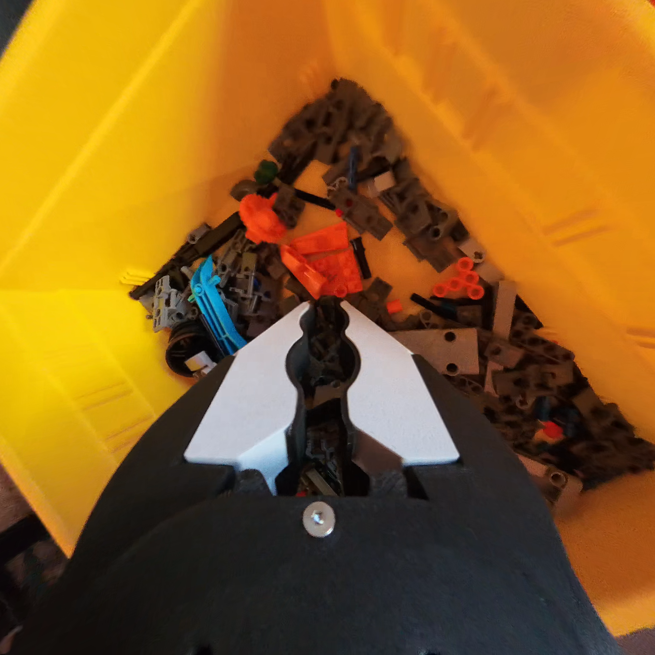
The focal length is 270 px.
When the orange gear @ (260, 219) and point (266, 180) are compared by camera distance, the farther is point (266, 180).
Seen from the camera, point (407, 364) lies at a depth of 91 mm.
The straight-line distance between the orange gear @ (260, 219) and the yellow bin @ (142, 142) is 56 mm.
In this image, the depth of the yellow bin @ (142, 142) is roughly 117 mm.
Of point (115, 82) and point (57, 282), the one with the larger depth is point (57, 282).
Seen from the camera, point (53, 62) lies at a depth of 84 mm.
The camera depth at point (123, 363) is 153 mm.
